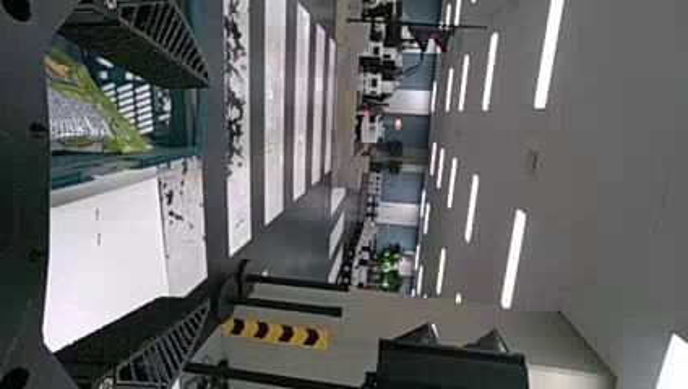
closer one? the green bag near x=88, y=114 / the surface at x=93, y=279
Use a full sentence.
For the green bag near x=88, y=114 versus the surface at x=93, y=279, closer to the camera is the green bag near x=88, y=114.
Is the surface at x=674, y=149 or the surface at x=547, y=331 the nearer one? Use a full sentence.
Between the surface at x=674, y=149 and the surface at x=547, y=331, the one more in the foreground is the surface at x=674, y=149.
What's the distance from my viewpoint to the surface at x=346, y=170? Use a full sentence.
Looking through the camera, the surface at x=346, y=170 is about 6.74 meters away.
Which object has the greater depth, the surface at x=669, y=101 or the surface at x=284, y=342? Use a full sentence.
For the surface at x=669, y=101 versus the surface at x=284, y=342, the deeper object is the surface at x=284, y=342.
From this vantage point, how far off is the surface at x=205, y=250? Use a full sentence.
From the viewpoint of this photo, the surface at x=205, y=250 is 2.29 meters away.
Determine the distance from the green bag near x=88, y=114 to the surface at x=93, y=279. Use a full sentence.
Going straight from the green bag near x=88, y=114 to the surface at x=93, y=279 covers 0.28 meters.
